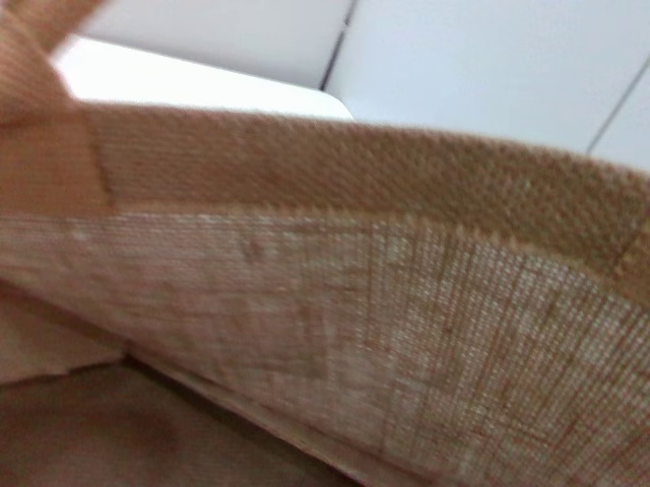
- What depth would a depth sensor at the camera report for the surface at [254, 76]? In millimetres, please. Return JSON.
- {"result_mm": 710}
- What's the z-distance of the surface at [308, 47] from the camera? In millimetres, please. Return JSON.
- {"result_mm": 711}
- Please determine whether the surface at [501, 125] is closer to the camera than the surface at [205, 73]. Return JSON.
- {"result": true}
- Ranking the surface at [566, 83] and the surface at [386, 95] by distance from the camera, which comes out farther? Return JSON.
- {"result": "surface at [386, 95]"}
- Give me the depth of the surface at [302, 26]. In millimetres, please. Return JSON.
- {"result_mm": 691}
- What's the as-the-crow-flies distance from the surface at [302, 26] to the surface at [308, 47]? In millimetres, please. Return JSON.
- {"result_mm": 26}
